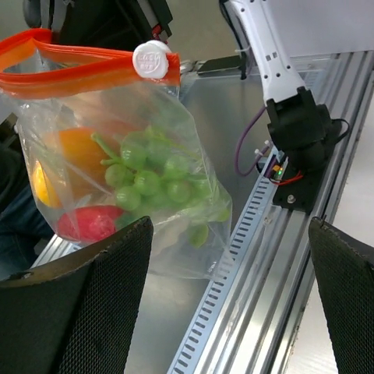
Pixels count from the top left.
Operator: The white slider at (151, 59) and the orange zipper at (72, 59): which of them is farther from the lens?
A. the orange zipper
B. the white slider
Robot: A
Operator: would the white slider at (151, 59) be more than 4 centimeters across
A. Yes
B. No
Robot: B
